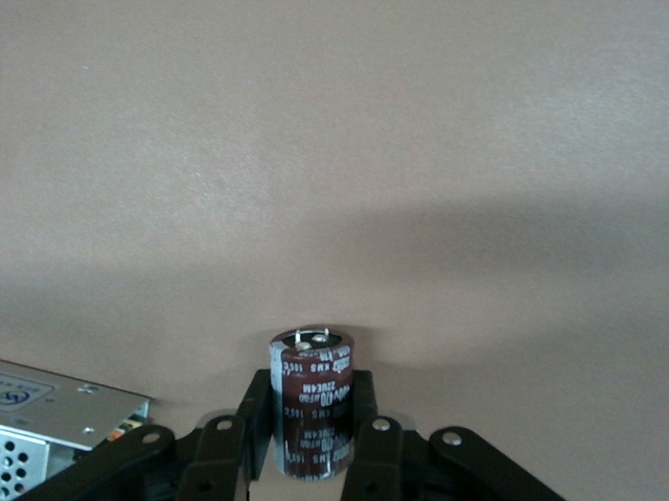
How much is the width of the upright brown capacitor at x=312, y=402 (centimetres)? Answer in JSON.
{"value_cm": 2.7}
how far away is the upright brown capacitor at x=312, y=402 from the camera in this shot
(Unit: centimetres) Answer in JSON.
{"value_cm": 13.4}
